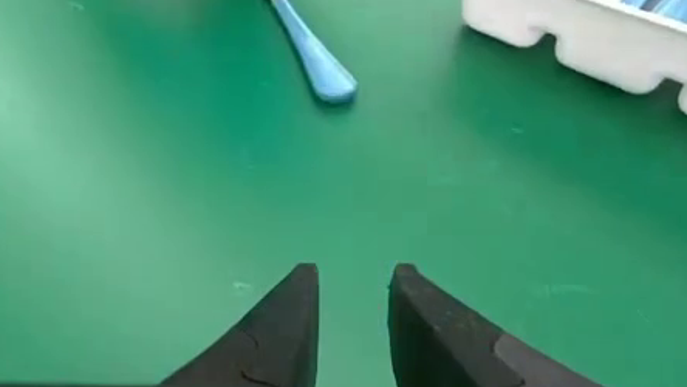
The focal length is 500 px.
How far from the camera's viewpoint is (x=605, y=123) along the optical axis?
0.796 ft

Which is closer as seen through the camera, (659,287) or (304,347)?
(304,347)

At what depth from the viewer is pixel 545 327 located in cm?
18.3

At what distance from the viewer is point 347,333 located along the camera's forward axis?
0.182 meters

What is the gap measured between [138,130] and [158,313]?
10.4 cm

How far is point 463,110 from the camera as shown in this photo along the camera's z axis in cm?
25.1

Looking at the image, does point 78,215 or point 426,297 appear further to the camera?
point 78,215

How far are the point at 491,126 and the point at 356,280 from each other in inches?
4.12

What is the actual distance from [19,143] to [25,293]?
0.092 metres

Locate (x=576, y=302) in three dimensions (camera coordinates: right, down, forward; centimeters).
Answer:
(8.5, 4.0, 18.9)

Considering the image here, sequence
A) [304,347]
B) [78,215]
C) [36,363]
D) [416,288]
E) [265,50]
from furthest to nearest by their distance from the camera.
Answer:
[265,50], [78,215], [36,363], [416,288], [304,347]

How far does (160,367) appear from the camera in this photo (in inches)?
6.84

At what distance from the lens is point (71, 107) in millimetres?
258

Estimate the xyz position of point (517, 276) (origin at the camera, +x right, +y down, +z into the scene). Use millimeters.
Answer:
(66, 32, 196)

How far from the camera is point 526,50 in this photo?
0.277 metres

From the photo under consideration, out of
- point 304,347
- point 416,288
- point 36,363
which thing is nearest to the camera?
point 304,347

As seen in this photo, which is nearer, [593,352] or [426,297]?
[426,297]

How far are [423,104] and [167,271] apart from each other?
14.5 cm

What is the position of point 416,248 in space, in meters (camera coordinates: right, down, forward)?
(0.029, 0.022, 0.204)

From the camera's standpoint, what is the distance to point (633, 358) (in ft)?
0.578

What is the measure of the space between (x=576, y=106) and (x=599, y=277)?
0.094 m

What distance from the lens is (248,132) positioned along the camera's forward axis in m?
0.245

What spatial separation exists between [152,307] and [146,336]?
0.46 inches
